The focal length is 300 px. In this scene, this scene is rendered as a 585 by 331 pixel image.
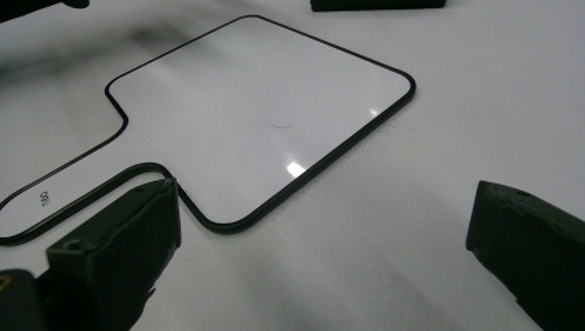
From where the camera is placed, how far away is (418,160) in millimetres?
157

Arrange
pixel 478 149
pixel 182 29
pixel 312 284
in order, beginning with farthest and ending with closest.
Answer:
pixel 182 29 > pixel 478 149 > pixel 312 284

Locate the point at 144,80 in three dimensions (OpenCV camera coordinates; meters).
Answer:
(-0.121, -0.071, 0.246)

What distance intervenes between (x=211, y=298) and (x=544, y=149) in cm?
17.5

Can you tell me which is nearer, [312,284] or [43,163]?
[312,284]

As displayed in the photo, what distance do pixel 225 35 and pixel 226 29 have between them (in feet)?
0.036

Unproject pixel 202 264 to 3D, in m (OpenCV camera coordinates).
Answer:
(-0.041, 0.045, 0.137)

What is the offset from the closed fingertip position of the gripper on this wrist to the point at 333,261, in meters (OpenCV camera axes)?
(0.009, 0.033, 0.017)

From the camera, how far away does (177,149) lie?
0.606ft

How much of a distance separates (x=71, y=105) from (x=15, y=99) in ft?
0.220

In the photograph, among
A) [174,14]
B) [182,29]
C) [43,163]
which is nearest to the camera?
[43,163]

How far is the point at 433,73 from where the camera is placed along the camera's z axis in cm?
20.1

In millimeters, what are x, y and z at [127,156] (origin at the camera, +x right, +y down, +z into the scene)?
(-103, -6, 188)

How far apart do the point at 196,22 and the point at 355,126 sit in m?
0.233

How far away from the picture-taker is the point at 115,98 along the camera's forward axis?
0.772ft

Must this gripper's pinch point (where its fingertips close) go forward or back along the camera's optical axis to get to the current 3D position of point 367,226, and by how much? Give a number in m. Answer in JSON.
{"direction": "forward", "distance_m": 0.025}

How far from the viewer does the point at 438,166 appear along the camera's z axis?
15.3cm

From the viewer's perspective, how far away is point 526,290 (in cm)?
7.0

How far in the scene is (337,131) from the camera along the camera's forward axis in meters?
0.173

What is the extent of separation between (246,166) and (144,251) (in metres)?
0.100

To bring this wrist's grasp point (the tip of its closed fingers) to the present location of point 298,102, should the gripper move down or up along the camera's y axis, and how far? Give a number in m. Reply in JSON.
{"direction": "up", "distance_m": 0.050}

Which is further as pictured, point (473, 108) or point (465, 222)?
point (473, 108)

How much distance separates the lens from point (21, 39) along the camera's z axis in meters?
0.359

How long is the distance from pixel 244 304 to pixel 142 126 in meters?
0.145

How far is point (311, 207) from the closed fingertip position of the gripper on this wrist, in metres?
0.038

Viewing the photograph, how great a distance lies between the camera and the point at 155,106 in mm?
219
